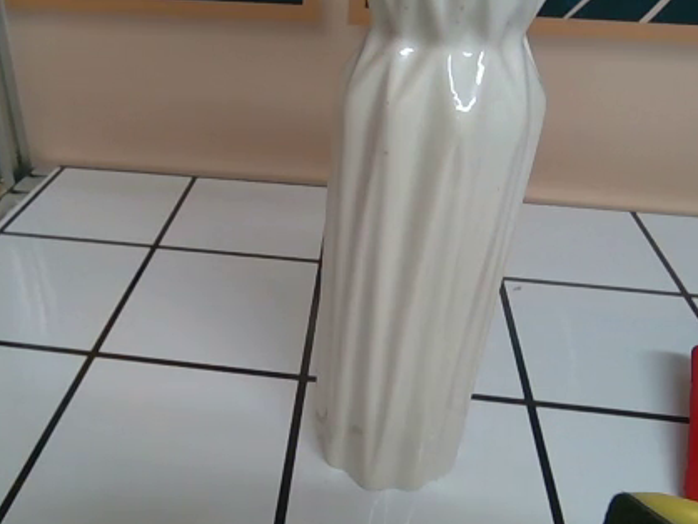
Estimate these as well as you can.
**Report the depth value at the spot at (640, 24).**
Roughly 44.3 cm from the viewpoint.

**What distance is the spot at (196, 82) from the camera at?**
I'd estimate 47.7 cm.

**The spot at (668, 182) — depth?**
I'd estimate 49.3 cm.

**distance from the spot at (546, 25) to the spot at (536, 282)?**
I'd say 17.8 cm.

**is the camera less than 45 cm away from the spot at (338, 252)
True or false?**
True.

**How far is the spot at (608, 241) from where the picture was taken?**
I'd say 42.6 cm.

